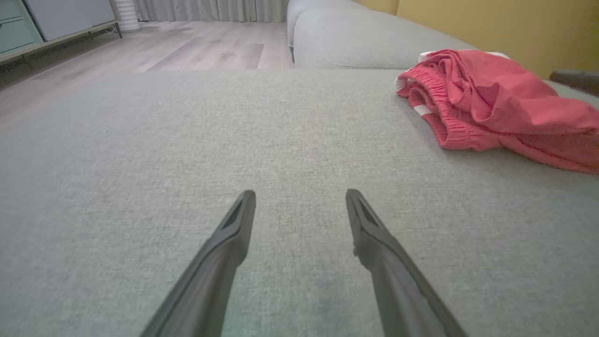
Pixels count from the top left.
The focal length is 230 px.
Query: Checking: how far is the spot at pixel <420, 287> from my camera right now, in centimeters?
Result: 6.2 centimeters
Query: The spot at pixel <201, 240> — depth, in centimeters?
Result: 13.7 centimeters
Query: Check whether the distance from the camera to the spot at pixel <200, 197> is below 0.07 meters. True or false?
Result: false
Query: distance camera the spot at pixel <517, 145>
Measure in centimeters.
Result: 17.7 centimeters
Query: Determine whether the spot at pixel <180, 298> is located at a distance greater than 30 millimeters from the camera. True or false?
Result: true
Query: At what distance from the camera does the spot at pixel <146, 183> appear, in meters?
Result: 0.166 meters
